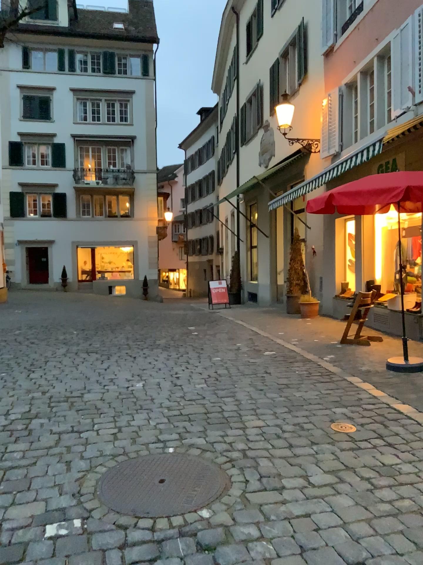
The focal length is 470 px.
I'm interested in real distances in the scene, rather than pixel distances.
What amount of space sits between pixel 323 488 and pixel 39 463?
1.72 metres

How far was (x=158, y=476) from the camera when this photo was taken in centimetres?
272

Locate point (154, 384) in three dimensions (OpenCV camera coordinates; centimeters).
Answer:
(-56, 107, 468)

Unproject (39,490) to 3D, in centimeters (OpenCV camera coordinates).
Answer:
(-95, 118, 260)

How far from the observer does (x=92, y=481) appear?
8.84ft

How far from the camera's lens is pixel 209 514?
234cm

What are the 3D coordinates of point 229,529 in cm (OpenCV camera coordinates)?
(9, 120, 222)

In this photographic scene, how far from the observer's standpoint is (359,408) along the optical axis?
3.94 meters

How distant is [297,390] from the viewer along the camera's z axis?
4453 millimetres

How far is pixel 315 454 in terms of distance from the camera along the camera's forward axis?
3.04 meters

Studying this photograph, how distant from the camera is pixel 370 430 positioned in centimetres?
346

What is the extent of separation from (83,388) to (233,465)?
2.13 metres

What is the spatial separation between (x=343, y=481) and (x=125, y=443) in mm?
1440

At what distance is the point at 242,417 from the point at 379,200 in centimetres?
254

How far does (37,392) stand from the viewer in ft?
14.3

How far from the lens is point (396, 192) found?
14.7ft
